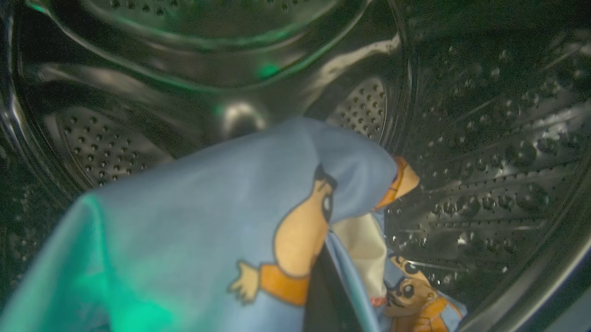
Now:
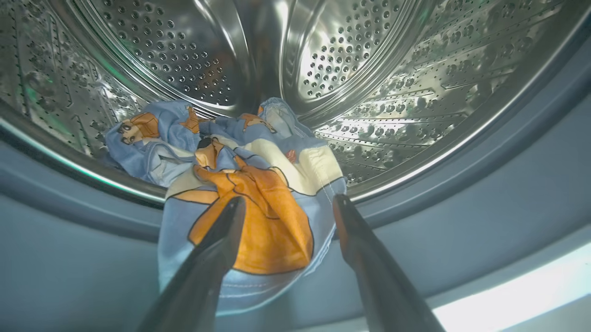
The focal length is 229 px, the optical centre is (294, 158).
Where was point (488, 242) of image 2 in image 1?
out of view
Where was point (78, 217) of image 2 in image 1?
out of view
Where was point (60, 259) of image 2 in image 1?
out of view
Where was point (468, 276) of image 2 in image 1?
out of view
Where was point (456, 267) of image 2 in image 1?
out of view
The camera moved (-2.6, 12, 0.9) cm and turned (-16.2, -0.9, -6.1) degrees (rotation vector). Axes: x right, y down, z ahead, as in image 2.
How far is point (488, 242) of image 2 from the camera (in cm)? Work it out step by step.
Match in image 1: out of view, so can't triangulate
Estimated depth ≈ 12.7 cm
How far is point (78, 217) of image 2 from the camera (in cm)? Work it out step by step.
Match in image 1: out of view, so can't triangulate
Estimated depth ≈ 10.1 cm
